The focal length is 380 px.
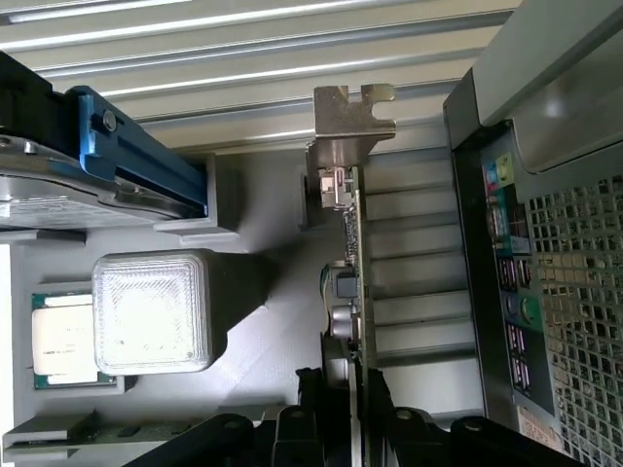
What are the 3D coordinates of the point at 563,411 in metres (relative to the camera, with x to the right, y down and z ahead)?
(0.109, 0.075, 0.164)

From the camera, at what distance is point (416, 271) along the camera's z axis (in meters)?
0.231

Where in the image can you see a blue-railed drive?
(147,147)

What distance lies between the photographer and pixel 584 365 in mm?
147

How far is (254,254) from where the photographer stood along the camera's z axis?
23.1cm

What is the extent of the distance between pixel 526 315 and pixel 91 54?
0.300 m

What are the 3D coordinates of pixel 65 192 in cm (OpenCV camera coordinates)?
(-7.7, -1.4, 12.0)

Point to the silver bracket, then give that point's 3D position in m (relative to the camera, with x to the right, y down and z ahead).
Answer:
[348,126], at (0.011, -0.033, 0.113)

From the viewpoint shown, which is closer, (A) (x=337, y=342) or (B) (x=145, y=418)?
(A) (x=337, y=342)

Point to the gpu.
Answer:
(352, 262)

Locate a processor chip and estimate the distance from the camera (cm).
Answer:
(58, 336), 21.6 cm

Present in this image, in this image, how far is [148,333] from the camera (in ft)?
0.290

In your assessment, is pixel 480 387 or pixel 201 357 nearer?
pixel 201 357

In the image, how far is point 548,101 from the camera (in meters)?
0.155

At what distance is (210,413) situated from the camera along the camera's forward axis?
0.226 m

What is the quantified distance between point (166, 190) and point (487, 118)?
14.6 centimetres

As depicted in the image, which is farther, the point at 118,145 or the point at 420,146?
the point at 420,146

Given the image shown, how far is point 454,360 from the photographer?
0.746 feet

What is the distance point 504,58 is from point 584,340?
115 mm

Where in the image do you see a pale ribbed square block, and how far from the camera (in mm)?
[151,311], 89 mm

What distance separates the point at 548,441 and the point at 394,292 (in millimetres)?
103

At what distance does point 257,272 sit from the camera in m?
0.220
